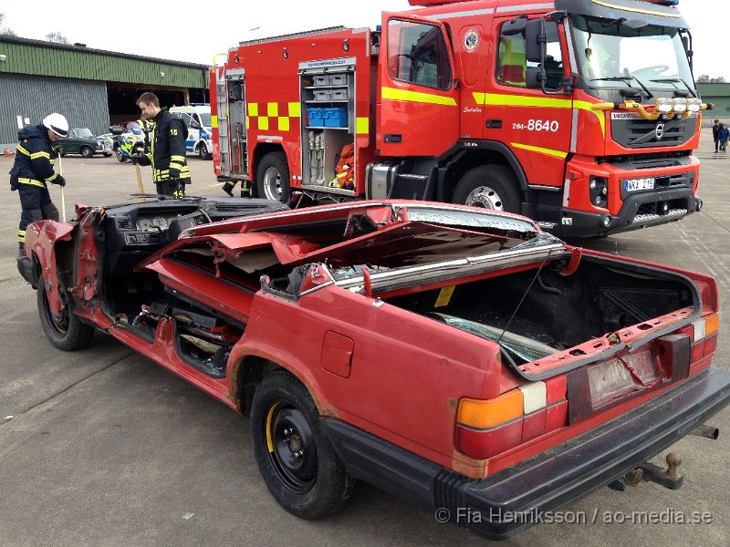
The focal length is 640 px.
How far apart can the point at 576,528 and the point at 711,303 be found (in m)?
1.20

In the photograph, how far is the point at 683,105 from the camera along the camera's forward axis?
7.05 meters

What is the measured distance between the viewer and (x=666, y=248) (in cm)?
845

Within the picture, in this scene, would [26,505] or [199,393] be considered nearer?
[26,505]

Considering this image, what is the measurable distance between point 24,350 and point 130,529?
2685 millimetres

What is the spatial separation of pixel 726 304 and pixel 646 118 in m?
2.21

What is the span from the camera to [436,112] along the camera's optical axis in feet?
25.7

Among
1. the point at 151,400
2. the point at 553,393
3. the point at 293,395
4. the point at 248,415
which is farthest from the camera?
the point at 151,400

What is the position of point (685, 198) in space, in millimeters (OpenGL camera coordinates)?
(3735, 877, -7500)

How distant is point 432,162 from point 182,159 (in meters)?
3.02

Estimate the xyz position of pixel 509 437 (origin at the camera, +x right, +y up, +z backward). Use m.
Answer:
(0.47, -0.54, -2.11)

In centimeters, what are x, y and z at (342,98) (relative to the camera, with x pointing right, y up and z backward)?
(-31, 239, -882)

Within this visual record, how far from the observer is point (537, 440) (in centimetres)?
222

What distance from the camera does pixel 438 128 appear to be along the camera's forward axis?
7.91m

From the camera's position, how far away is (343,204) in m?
2.79

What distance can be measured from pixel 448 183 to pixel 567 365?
595cm

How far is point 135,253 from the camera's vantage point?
4.20 m

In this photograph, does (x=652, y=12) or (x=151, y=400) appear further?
(x=652, y=12)

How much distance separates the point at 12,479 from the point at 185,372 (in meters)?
0.94

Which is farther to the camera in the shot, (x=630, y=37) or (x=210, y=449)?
(x=630, y=37)

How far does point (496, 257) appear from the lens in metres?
3.15

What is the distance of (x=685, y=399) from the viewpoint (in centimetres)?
272

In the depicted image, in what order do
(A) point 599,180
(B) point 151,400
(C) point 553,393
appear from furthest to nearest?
(A) point 599,180 > (B) point 151,400 > (C) point 553,393
